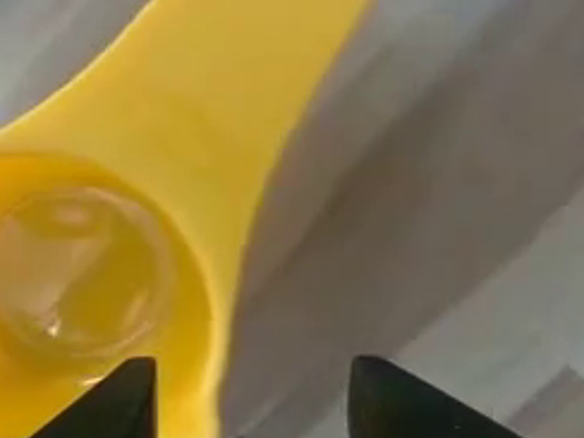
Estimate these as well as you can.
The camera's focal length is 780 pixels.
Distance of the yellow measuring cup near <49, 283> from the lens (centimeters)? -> roughly 17.7 cm
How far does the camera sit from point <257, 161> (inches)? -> roughly 5.5 in
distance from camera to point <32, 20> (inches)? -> roughly 6.6 in
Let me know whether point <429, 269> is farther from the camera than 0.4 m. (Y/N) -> N
